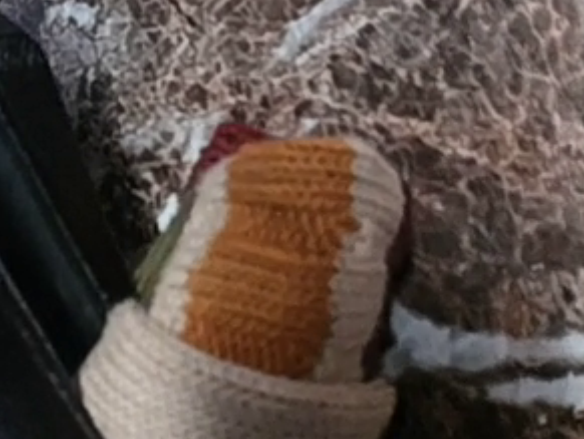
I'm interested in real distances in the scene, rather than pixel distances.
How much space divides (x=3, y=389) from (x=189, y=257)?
0.078 feet

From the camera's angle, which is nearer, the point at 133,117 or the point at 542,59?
the point at 542,59

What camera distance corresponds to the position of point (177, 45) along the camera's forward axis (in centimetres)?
11.3

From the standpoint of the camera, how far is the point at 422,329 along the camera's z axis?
0.09m

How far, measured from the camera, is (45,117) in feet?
0.27

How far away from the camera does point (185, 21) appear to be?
11.2 cm

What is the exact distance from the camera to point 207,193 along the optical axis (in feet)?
0.24

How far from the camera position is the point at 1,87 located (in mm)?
77

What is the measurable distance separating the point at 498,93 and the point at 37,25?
0.313 ft

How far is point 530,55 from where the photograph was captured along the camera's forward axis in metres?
0.08

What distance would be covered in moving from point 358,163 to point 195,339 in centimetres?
2.4

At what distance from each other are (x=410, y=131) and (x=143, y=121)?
1.93 inches

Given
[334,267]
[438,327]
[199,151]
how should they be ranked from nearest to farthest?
1. [334,267]
2. [438,327]
3. [199,151]

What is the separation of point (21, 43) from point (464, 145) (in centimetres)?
6.0

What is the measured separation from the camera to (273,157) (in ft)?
0.23

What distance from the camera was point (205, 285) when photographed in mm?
69

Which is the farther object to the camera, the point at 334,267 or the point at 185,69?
the point at 185,69

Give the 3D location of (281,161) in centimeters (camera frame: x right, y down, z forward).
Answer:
(-0.1, -0.6, 7.1)

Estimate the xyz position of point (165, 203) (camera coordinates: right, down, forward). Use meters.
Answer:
(-0.021, -0.003, 0.114)

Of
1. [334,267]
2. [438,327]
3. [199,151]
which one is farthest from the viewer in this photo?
[199,151]

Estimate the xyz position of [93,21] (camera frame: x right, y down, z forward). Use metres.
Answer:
(-0.037, -0.038, 0.124)
